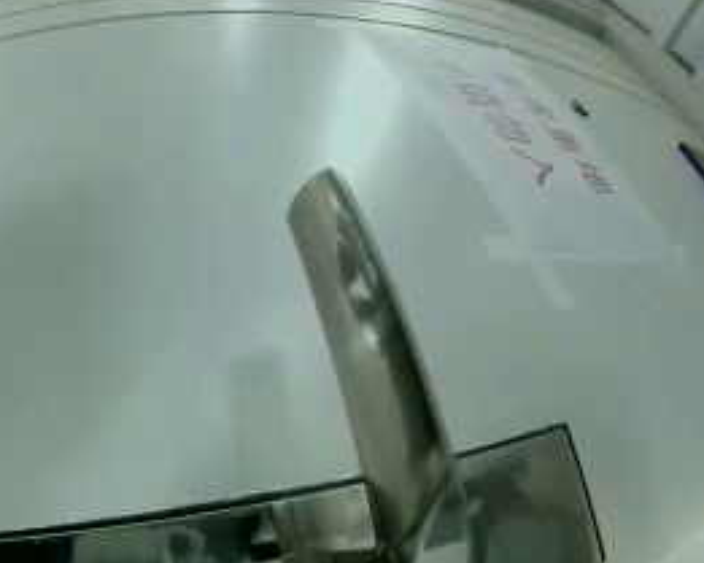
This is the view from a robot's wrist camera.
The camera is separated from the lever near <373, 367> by 109 mm.
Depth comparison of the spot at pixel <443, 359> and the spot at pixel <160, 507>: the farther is the spot at pixel <443, 359>.
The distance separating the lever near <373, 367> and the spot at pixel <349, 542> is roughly 73 mm.
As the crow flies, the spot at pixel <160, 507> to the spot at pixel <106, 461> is 28 mm.
